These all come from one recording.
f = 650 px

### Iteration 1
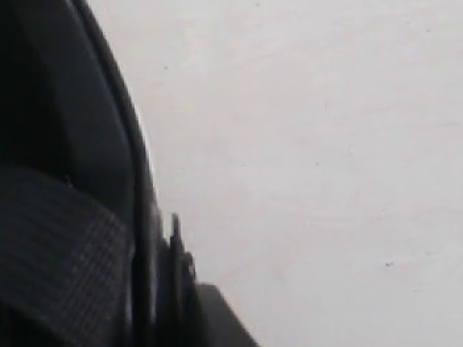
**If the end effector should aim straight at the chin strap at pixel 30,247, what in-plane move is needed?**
Left: 17 mm and up: 22 mm


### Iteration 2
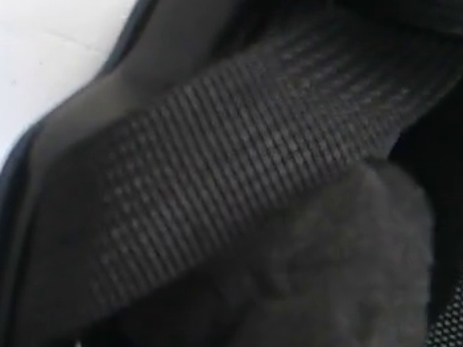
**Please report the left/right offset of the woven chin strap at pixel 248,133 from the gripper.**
Right: 13 mm

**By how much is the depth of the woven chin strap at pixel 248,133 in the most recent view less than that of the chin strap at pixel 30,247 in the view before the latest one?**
29 mm

